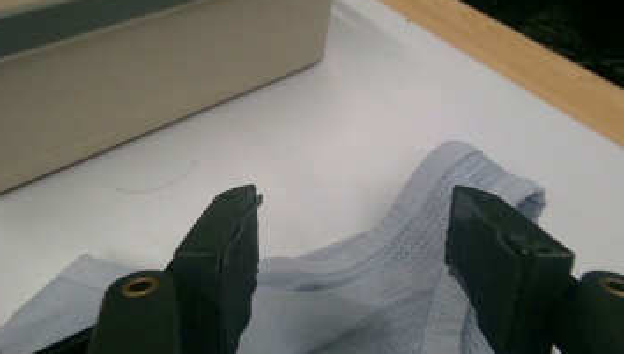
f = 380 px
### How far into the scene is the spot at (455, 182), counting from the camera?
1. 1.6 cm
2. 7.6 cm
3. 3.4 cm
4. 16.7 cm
4

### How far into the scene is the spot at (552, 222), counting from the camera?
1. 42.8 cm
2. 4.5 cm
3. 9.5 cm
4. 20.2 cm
4

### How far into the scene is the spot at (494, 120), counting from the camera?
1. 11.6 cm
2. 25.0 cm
2

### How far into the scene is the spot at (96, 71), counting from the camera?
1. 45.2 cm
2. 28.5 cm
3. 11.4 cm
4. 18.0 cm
4

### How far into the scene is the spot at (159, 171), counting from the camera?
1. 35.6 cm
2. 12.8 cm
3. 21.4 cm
3

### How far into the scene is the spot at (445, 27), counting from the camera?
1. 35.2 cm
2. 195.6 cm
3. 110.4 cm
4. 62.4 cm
1

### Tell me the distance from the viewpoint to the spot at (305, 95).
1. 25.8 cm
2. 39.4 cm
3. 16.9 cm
1

